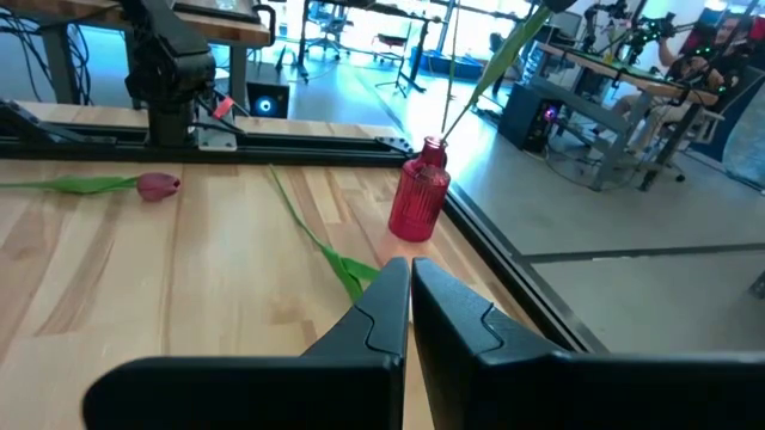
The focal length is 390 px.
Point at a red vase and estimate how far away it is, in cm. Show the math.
Pixel: (423, 183)
Endpoints: (407, 239), (436, 138)
Span in the image = √((436 − 407)² + (239 − 138)²) = 105 px
Actual span ≈ 12.8 cm
Depth = focal length × actual span ÷ span in the image = 390 × 12.8 ÷ 105 = 47.5 cm
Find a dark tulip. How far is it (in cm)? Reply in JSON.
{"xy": [158, 185], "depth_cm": 44.1}
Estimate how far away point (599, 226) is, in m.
2.473
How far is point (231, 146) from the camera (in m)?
0.559
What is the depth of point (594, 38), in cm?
328.2
